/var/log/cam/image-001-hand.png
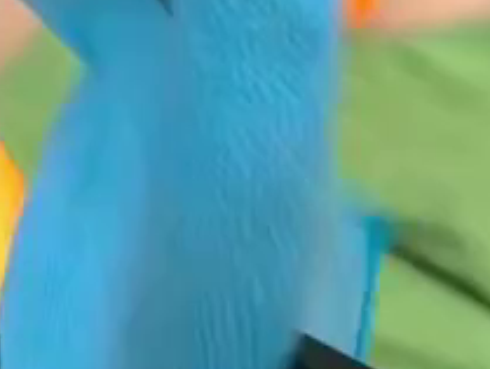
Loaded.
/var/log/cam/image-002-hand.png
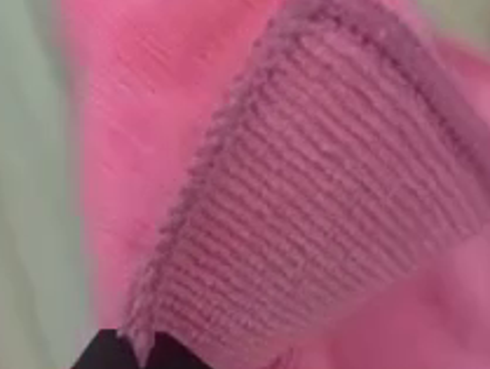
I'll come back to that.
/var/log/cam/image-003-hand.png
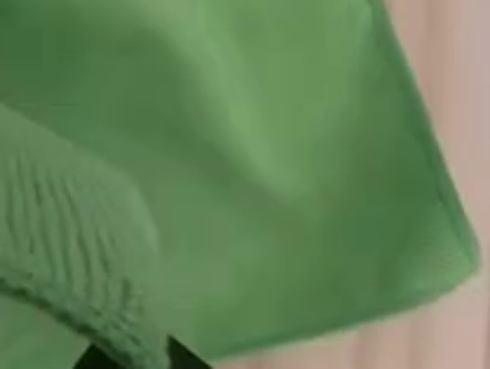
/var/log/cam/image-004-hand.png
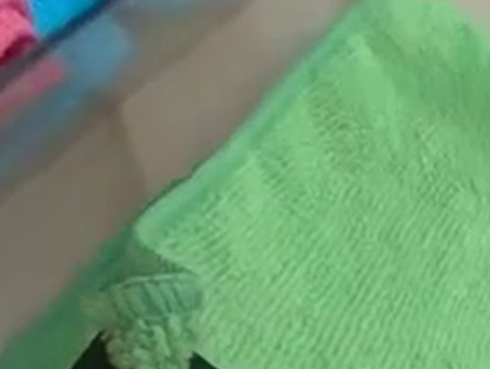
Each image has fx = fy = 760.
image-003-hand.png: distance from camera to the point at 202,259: 9.8 inches
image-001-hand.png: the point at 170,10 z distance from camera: 3.9 inches
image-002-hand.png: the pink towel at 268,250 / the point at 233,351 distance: 0.8 inches
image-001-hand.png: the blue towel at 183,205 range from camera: 4.0 inches
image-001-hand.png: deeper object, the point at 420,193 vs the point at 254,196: the point at 420,193
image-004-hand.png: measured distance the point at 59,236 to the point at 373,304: 3.1 inches
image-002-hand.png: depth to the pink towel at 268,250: 5.1 inches
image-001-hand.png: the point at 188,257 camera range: 4.1 inches
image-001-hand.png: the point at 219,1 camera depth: 3.9 inches
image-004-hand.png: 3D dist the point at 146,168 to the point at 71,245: 1.1 inches
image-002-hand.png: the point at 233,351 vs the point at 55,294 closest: the point at 233,351
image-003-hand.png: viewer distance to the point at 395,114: 10.7 inches
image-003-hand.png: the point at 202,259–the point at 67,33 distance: 3.3 inches
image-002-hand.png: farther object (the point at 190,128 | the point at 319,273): the point at 190,128
